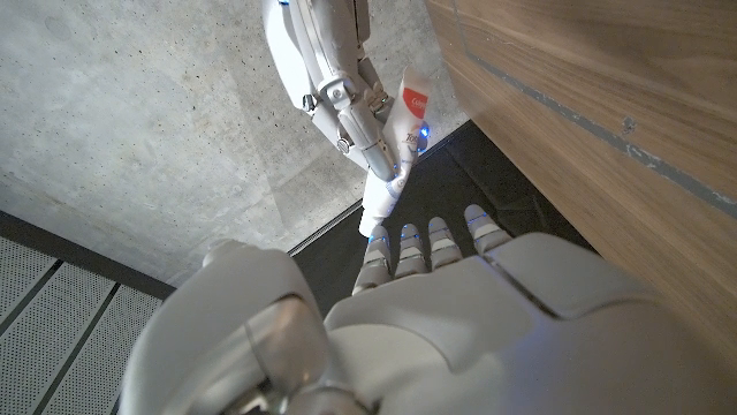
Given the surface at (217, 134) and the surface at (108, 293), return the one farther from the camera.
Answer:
The surface at (108, 293)
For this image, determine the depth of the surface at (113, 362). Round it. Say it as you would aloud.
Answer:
One hundred centimetres
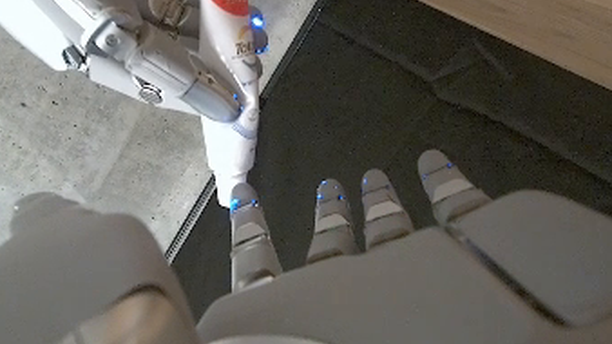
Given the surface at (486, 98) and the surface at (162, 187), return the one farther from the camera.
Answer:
The surface at (162, 187)
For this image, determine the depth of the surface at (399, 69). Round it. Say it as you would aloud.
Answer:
Seventy-two centimetres
